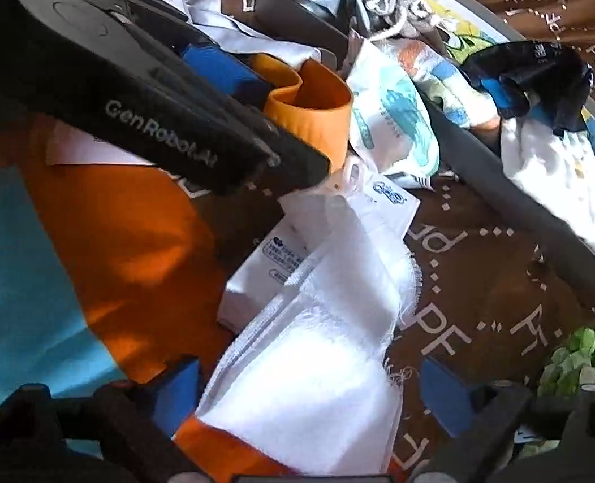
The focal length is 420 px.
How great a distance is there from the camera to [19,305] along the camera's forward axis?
5.58 inches

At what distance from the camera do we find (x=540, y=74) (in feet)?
0.744

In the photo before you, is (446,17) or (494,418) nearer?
(494,418)

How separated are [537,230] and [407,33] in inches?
6.07

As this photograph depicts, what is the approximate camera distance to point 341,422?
0.156 meters

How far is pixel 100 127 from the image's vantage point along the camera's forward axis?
3.57 inches

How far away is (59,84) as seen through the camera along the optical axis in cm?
7.6

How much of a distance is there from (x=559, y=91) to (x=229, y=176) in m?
0.227

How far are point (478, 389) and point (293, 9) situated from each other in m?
0.283

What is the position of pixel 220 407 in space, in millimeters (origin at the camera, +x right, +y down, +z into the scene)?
(-28, 59, 141)

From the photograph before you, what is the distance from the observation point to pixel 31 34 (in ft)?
0.214

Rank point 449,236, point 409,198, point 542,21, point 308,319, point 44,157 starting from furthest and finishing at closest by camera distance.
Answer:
point 542,21 > point 449,236 > point 409,198 > point 44,157 > point 308,319

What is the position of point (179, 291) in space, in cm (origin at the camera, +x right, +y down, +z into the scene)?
(-5.2, 2.2, 18.0)

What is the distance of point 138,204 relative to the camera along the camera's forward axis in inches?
7.35

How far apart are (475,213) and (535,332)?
8.3 centimetres

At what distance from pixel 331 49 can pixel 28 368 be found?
0.858 feet

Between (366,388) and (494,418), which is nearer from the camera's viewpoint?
(494,418)

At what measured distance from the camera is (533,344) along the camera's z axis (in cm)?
20.7

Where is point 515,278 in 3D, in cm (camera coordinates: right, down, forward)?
(12.4, 2.0, 21.6)

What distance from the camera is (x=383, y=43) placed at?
9.21 inches

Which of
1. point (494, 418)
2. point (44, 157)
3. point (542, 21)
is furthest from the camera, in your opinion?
point (542, 21)

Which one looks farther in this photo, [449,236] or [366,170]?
[449,236]

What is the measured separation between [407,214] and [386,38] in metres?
0.119
